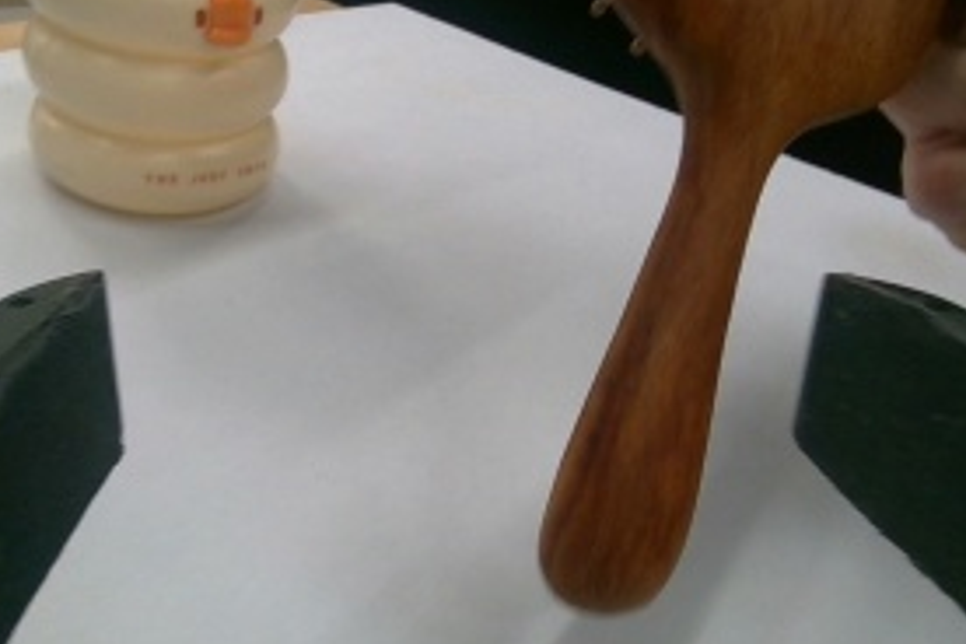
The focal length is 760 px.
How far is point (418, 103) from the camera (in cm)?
46.5
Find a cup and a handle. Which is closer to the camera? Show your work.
Cup: at (155, 61), depth ≈ 27.1 cm
Handle: at (670, 383), depth ≈ 14.0 cm
Depths: 14.0 < 27.1
Closer to the camera: handle
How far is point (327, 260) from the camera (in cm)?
30.4
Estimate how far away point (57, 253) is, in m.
0.28
